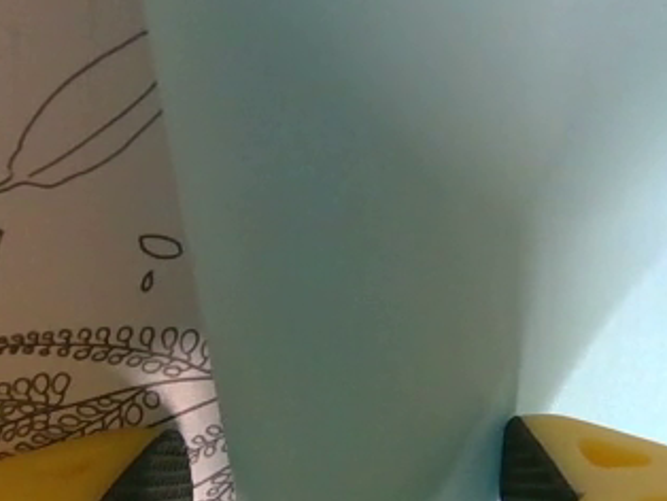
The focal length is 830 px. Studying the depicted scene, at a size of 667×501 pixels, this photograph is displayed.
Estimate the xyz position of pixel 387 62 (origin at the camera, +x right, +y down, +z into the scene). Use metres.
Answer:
(0.005, -0.018, 0.077)

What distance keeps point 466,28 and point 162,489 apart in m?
0.06

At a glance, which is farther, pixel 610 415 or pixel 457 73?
pixel 610 415

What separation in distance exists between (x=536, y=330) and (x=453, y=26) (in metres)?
0.04

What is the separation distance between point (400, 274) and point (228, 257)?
1.9 cm

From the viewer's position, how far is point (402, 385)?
99 mm

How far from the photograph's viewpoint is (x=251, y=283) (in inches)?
3.38

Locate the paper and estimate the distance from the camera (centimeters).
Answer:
(485, 64), 8.2 centimeters

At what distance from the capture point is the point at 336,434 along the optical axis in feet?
0.33

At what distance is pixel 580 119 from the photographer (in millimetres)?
91

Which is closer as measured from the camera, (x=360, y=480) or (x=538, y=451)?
(x=538, y=451)

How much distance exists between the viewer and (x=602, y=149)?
0.10m

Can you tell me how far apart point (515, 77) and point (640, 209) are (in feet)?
0.10

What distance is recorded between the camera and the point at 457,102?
0.272ft

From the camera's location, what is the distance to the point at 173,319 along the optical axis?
0.09m

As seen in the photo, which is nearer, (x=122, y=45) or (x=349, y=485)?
(x=122, y=45)

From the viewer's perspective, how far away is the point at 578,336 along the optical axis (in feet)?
0.36

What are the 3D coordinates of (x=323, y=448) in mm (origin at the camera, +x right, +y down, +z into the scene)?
(-1, 23, 100)
